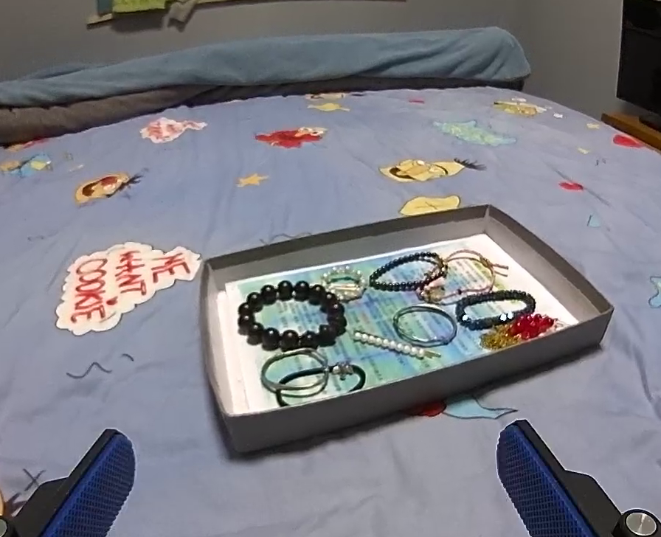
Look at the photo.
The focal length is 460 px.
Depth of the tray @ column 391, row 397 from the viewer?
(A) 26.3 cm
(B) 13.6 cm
(A) 26.3 cm
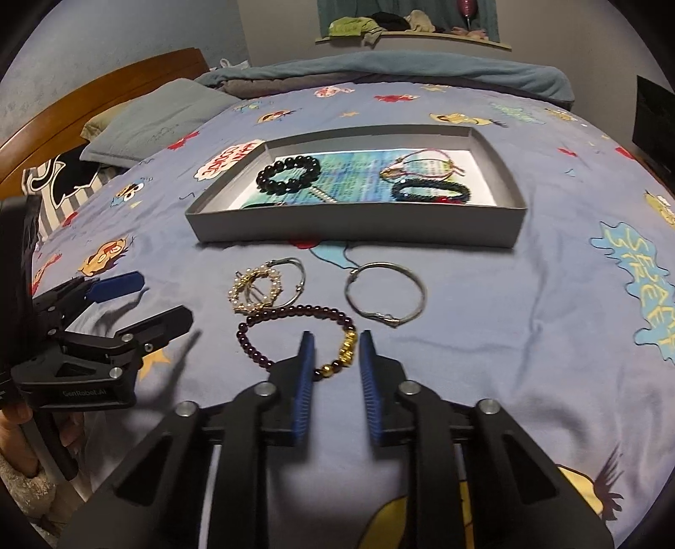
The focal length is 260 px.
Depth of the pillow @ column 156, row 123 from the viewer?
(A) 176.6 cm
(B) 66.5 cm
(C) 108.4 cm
(B) 66.5 cm
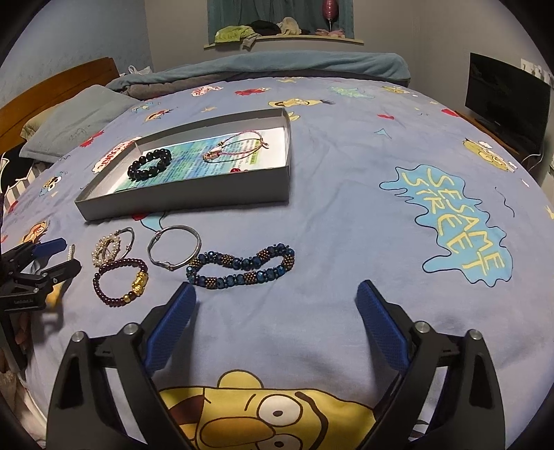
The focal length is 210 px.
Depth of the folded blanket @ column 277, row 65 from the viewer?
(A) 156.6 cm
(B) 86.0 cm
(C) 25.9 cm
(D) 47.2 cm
(B) 86.0 cm
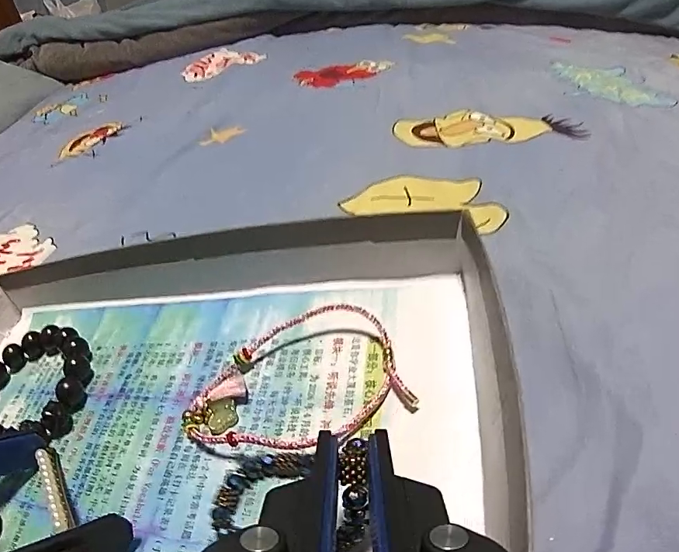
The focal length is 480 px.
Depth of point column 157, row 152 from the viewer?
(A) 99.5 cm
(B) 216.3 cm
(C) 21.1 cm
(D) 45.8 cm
(D) 45.8 cm
